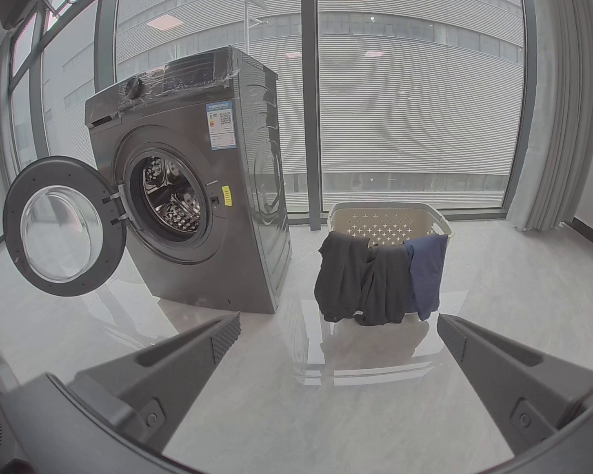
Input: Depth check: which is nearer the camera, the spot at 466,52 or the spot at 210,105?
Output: That's the spot at 210,105.
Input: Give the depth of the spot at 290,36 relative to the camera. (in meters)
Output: It's about 0.84 m away.
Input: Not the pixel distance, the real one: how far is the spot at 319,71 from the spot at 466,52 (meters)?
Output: It's about 0.92 m.
